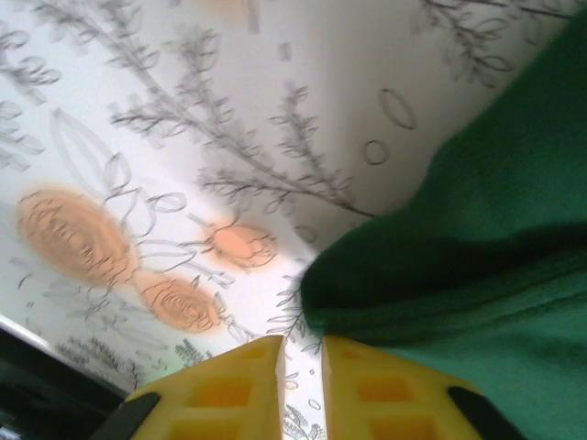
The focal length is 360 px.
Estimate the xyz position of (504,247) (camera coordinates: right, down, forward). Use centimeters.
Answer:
(4.9, 0.6, 8.3)

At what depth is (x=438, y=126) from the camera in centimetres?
8.1

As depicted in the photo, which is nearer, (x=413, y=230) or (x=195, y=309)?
(x=413, y=230)

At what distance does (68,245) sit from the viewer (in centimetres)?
11.8

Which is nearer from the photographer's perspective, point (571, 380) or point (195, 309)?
point (571, 380)

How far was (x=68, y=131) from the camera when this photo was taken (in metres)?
0.094

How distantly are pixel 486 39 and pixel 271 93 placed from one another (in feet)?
0.149

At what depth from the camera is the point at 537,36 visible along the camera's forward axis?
2.71 inches

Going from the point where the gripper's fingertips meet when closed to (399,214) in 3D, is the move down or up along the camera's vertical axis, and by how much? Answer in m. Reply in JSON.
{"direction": "up", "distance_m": 0.036}

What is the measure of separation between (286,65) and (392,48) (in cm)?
2.3

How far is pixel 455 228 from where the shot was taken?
0.083 m

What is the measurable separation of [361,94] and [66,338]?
0.154 metres

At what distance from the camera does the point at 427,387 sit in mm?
64

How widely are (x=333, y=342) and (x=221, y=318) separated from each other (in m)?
0.058

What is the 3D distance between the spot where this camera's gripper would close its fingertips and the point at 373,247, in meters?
0.033

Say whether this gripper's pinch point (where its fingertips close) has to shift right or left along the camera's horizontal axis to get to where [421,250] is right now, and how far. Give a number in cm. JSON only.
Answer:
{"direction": "right", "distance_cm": 3.0}

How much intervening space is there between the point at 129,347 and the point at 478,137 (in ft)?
0.486

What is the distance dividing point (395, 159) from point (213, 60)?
0.048 meters

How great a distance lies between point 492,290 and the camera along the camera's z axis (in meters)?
0.085

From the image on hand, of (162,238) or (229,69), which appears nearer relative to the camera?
(229,69)

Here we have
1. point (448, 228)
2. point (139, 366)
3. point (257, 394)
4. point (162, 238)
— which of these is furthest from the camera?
point (139, 366)

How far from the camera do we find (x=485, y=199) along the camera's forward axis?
7.8 cm

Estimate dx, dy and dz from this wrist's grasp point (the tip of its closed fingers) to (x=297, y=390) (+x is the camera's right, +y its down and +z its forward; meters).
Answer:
(-0.001, 0.037, 0.056)

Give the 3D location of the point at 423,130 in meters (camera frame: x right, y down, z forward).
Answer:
(0.029, -0.021, 0.082)

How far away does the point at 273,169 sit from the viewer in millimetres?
92

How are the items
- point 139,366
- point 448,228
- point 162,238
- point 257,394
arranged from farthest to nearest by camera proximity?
point 139,366
point 162,238
point 448,228
point 257,394

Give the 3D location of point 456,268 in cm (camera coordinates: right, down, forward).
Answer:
(4.0, 1.2, 8.9)
